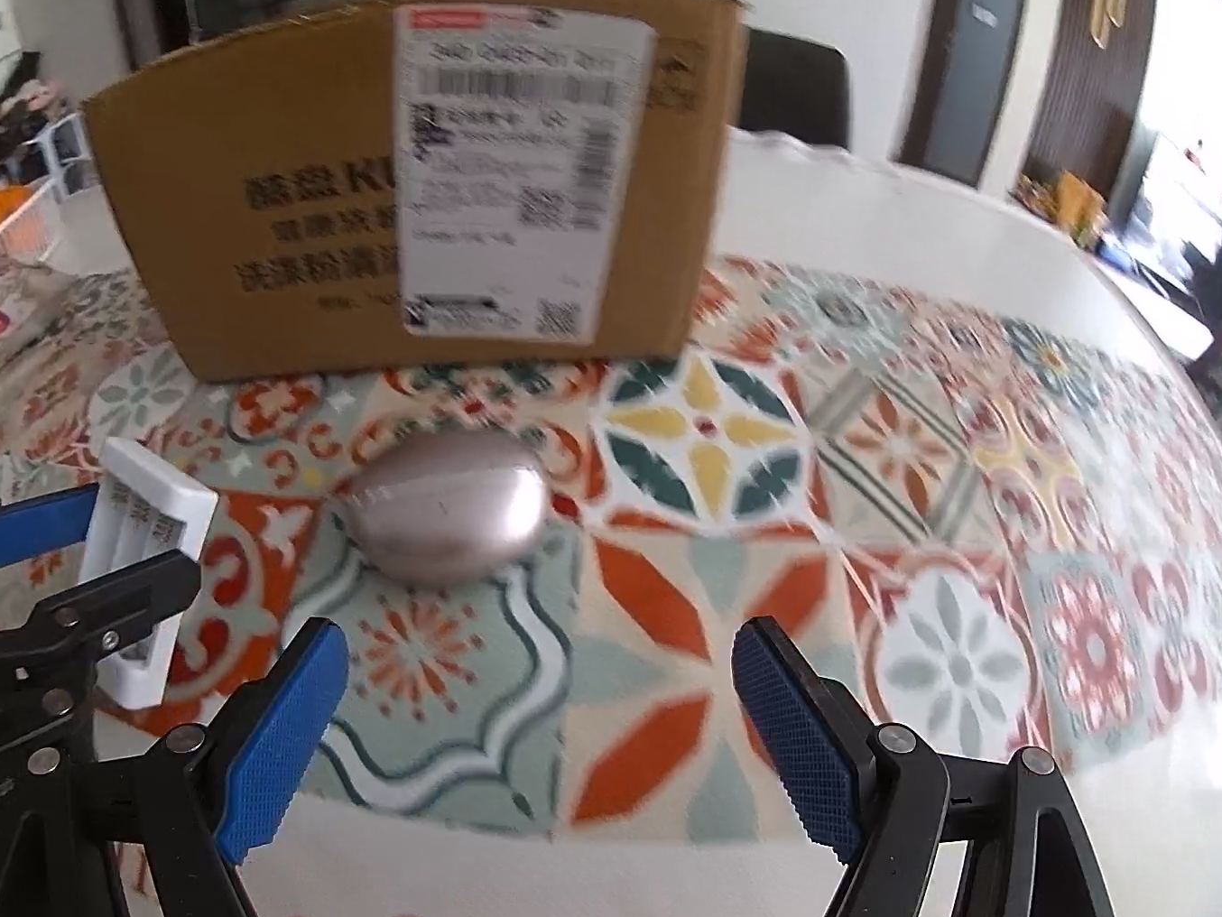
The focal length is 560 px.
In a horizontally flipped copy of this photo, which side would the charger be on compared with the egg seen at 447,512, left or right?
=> right
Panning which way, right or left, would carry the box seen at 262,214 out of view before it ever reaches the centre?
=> right
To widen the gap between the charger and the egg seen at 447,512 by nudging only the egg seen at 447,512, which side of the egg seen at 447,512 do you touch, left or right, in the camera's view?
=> left
